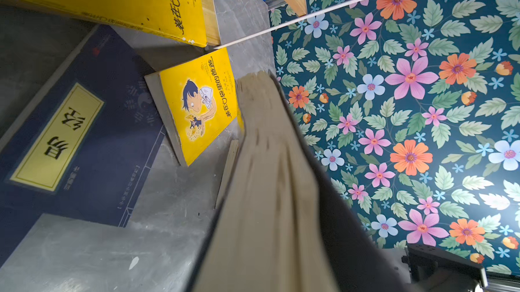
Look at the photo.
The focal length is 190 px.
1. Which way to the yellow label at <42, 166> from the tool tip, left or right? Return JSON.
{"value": "left"}
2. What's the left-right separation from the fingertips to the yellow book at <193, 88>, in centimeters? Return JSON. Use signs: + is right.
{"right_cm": -11.0}
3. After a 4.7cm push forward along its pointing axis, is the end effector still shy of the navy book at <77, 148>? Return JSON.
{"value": true}
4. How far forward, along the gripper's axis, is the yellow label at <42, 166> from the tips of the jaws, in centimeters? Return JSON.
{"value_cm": 7.0}
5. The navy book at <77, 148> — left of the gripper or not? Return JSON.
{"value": true}
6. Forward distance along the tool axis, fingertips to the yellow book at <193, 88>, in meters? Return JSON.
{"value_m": 0.254}
